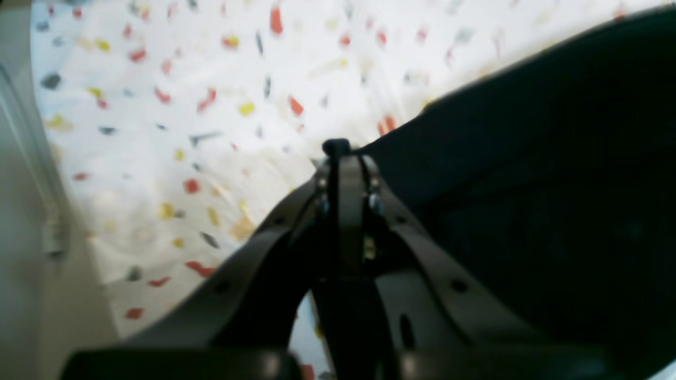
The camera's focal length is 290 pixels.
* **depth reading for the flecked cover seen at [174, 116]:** 0.202 meters
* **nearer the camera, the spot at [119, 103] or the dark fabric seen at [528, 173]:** the dark fabric seen at [528, 173]
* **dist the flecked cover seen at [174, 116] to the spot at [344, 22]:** 0.134 meters
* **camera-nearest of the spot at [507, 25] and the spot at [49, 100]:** the spot at [507, 25]
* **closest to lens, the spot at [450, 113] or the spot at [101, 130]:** the spot at [450, 113]
